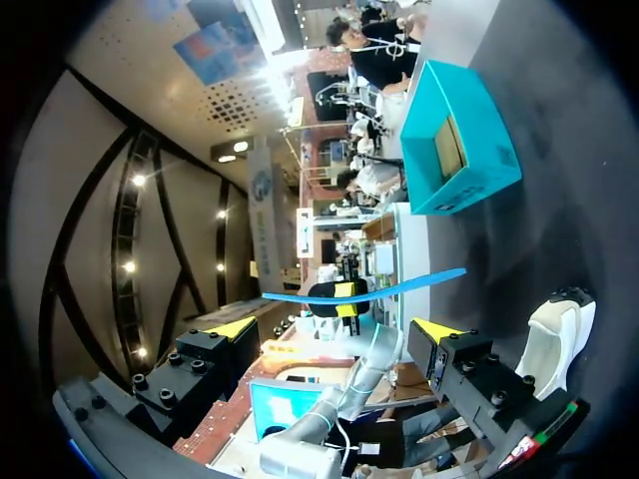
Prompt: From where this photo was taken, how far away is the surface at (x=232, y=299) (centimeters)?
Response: 662.5 centimeters

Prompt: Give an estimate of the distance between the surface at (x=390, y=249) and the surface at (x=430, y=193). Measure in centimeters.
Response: 81.0 centimeters

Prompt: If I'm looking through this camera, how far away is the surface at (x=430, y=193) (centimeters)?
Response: 63.0 centimeters

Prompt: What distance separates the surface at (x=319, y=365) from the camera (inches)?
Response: 168.6 inches

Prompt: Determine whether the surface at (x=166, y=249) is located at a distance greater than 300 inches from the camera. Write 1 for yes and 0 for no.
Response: 0

